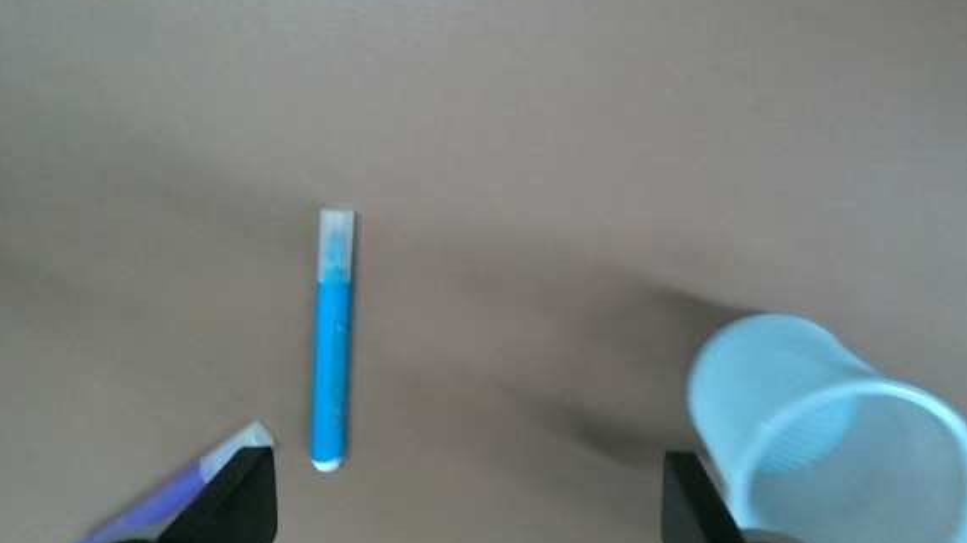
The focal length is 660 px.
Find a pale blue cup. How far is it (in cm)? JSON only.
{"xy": [841, 445], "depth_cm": 31.2}
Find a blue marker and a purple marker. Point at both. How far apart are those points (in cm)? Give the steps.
Blue marker: pixel (331, 341), depth ≈ 31.8 cm
Purple marker: pixel (159, 508), depth ≈ 33.6 cm
Gap in the image plane ≈ 13.0 cm
Depth gap = 33.6 − 31.8 = 1.8 cm
Distance = √(gap in the image plane² + depth gap²) = √(13.0² + 1.8²) = 13.1 cm
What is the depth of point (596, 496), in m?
0.335
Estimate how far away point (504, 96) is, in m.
0.307
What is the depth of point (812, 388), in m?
0.230
